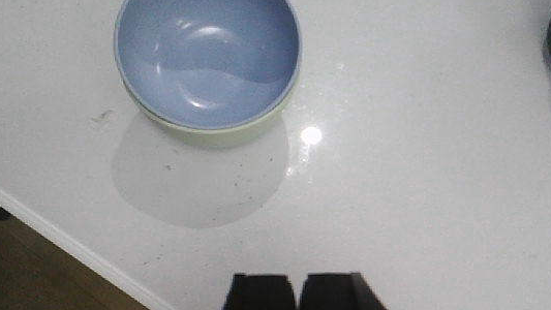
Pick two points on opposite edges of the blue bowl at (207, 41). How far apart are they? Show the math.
True span ≈ 13.3 cm
Edge pixels: (115, 45), (300, 45)
Span in the image = 300 - 115 = 185 px
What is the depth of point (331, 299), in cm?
10.2
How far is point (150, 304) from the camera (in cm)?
35.7
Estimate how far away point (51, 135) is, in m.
0.413
